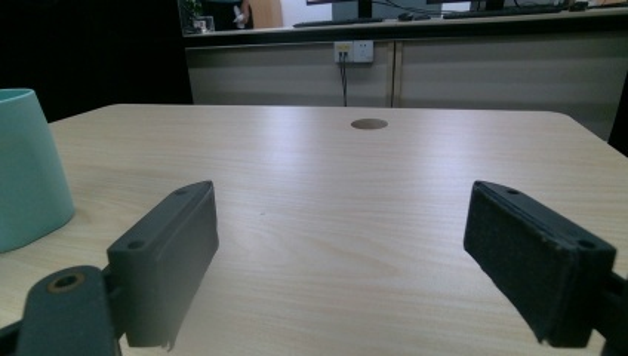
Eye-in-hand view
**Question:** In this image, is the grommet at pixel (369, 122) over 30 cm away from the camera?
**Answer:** yes

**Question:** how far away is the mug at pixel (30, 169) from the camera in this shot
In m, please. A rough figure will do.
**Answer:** Around 0.23 m.

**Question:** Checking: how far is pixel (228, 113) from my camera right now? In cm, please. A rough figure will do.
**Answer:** Somewhere near 53 cm.

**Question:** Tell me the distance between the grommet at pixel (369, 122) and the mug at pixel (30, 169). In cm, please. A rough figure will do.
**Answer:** The distance is about 36 cm.

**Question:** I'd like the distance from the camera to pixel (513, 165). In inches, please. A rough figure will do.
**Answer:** Pixel (513, 165) sits about 12 in away.

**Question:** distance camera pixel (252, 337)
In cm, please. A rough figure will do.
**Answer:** 15 cm or so.

